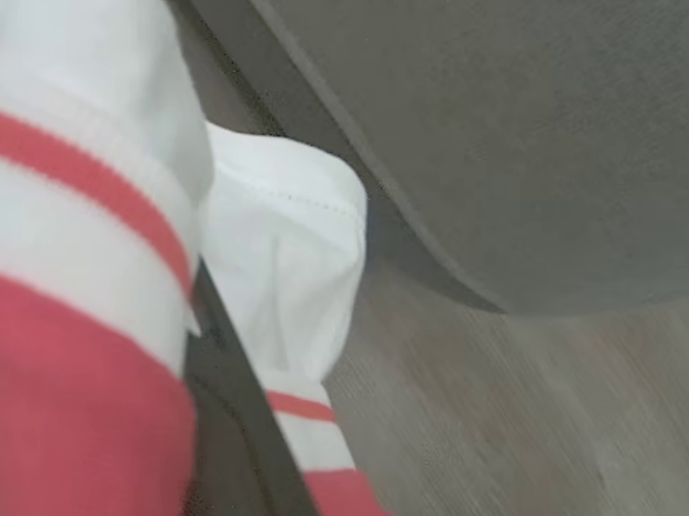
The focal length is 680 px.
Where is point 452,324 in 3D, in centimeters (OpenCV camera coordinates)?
(7.8, 4.9, 56.9)

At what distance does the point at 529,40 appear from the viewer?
11.81 inches

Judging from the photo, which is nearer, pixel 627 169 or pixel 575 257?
pixel 627 169

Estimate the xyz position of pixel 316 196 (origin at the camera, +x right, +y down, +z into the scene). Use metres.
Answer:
(-0.006, -0.013, 0.147)

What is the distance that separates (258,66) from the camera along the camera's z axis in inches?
15.29

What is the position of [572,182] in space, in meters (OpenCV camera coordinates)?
(0.098, -0.035, 0.335)

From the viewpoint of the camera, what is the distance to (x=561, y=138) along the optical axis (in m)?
0.32

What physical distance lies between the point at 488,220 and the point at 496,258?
0.03 metres

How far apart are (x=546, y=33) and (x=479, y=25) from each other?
2.6cm

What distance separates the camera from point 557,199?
344mm

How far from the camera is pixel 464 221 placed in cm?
37.4

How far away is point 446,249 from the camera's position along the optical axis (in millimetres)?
394

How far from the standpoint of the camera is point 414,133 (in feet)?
1.16

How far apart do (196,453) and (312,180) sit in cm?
8.6

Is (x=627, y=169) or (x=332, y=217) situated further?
(x=627, y=169)

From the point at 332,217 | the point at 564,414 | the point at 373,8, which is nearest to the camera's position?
the point at 332,217

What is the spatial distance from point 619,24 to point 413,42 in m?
0.08

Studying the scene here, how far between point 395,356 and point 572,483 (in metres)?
0.19

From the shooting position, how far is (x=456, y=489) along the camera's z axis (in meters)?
0.53

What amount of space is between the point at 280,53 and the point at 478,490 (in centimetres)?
35.0

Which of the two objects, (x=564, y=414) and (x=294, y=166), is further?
(x=564, y=414)

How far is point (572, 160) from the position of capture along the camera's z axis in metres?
0.33

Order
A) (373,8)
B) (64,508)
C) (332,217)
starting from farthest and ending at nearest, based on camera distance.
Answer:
(373,8) → (332,217) → (64,508)
